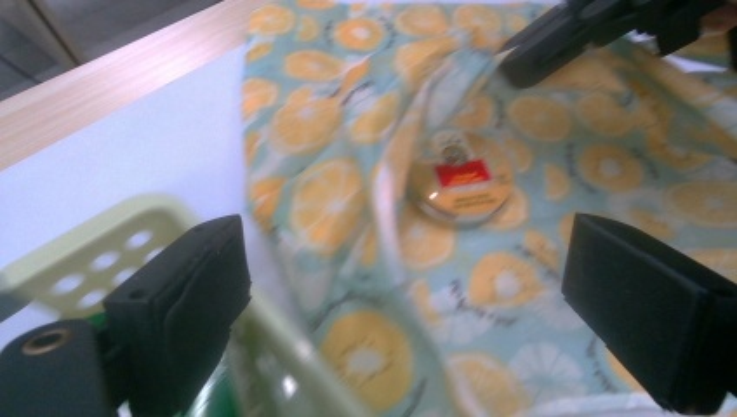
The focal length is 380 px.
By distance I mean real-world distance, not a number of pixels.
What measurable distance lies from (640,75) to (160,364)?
0.249 meters

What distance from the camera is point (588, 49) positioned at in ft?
0.655

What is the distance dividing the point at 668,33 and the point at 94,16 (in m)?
1.756

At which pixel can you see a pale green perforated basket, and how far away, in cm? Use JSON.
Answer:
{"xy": [105, 252], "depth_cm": 15.6}

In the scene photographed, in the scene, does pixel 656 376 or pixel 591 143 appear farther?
pixel 591 143

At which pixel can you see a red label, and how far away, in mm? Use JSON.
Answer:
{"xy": [461, 178], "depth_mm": 247}

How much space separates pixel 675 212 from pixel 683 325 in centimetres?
25.4

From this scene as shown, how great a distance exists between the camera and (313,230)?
18.5cm

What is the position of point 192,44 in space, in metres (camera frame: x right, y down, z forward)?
(-0.174, -0.163, 0.370)

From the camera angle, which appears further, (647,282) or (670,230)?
(670,230)

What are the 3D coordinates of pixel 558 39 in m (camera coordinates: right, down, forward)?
(0.095, -0.085, 0.187)

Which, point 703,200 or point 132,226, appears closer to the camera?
point 132,226

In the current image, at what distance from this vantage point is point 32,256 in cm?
14.4

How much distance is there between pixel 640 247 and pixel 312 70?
29.4cm

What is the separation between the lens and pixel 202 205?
0.252 m

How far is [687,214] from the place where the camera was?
0.259m

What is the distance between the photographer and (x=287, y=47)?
337mm

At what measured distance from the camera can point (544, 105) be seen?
0.315m

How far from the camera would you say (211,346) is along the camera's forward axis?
0.249 feet
